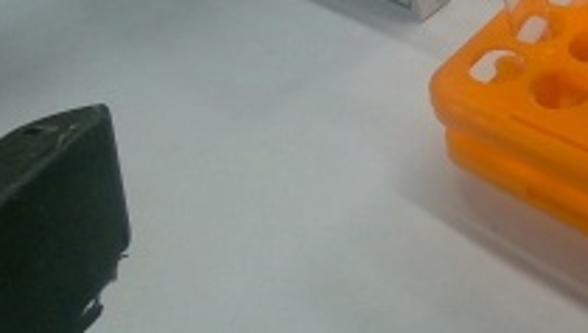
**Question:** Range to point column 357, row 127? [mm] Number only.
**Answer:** 255

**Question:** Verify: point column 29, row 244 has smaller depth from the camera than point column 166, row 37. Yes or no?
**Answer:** yes

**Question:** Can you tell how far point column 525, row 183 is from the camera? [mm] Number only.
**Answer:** 183

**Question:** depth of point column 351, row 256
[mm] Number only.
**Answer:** 213

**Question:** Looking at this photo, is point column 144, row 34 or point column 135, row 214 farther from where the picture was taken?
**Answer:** point column 144, row 34

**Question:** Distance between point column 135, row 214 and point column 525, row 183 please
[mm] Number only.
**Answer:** 157

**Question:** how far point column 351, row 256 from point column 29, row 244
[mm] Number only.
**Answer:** 149

